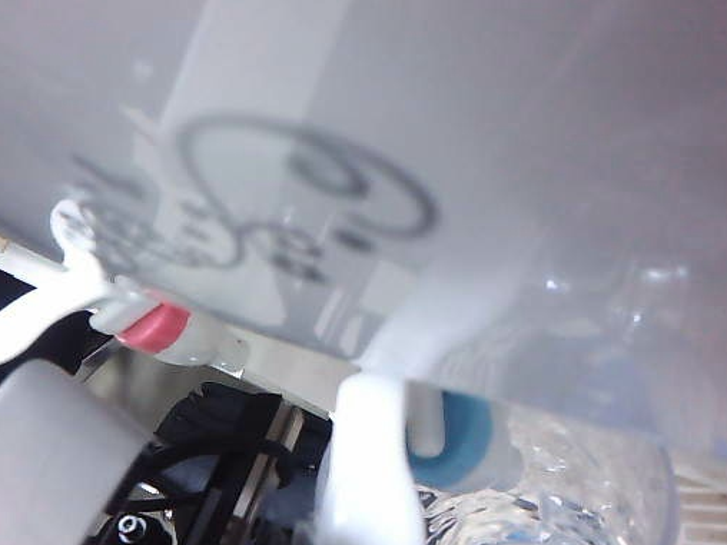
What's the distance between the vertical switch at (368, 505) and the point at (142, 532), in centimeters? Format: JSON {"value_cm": 9.4}
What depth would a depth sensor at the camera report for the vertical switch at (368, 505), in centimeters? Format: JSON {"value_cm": 10.2}
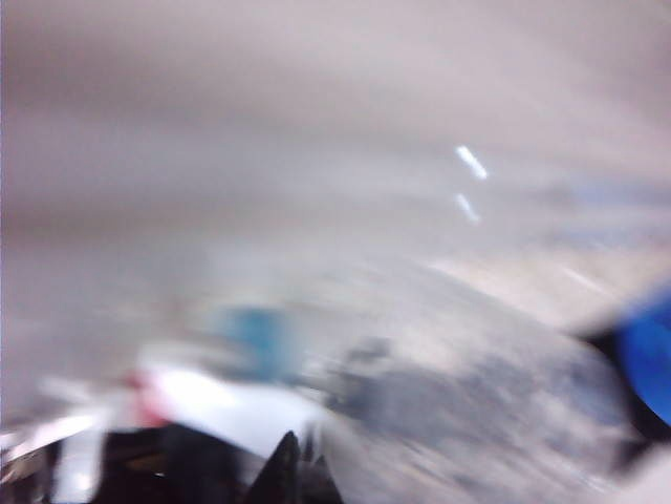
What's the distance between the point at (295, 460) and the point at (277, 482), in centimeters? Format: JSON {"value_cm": 0.8}
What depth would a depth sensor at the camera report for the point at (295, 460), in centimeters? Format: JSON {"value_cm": 8.9}
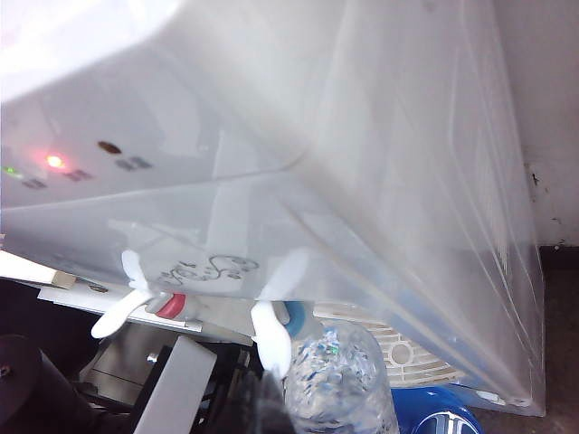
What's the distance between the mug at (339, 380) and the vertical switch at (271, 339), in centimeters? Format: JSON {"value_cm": 7.3}
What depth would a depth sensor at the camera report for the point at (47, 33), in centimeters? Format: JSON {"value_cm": 7.7}
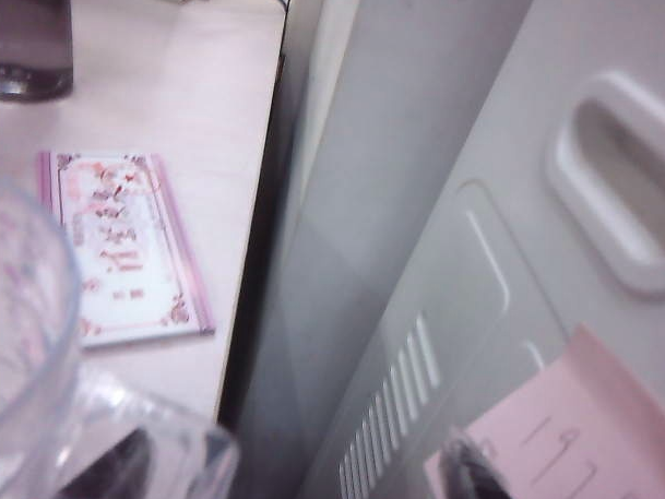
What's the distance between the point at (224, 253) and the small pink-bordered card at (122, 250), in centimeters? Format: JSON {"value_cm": 4.6}
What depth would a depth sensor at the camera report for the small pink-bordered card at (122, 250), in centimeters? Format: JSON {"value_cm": 22.8}
